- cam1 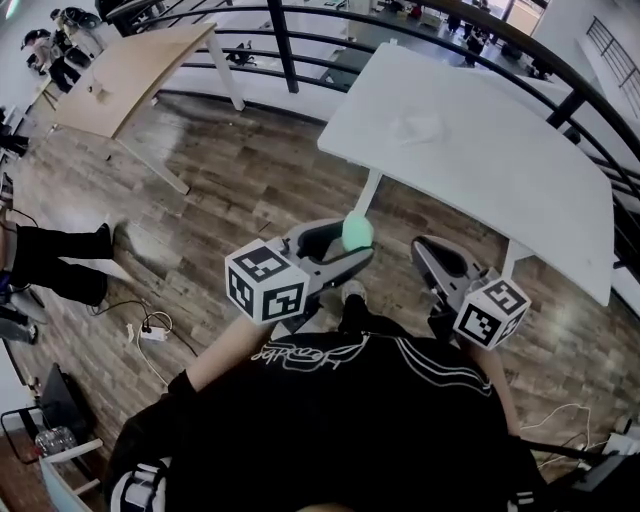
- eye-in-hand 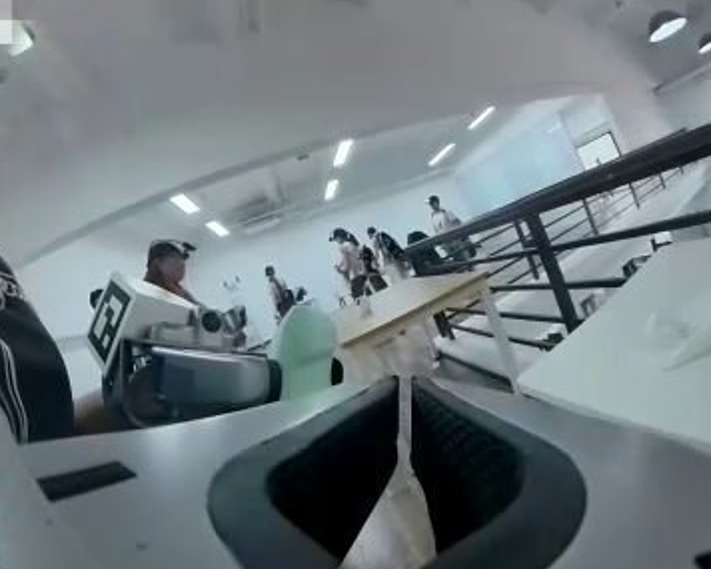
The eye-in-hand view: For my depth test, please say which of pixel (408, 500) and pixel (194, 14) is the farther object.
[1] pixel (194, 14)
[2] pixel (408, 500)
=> [1]
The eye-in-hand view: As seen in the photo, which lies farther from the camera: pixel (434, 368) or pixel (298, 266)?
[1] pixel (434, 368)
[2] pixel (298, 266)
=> [2]
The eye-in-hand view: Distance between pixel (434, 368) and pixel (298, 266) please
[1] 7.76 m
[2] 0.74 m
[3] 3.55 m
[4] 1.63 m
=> [3]
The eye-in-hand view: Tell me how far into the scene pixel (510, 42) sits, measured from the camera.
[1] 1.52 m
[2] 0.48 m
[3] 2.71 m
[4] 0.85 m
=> [3]
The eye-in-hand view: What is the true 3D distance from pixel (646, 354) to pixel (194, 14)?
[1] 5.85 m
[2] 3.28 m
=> [2]
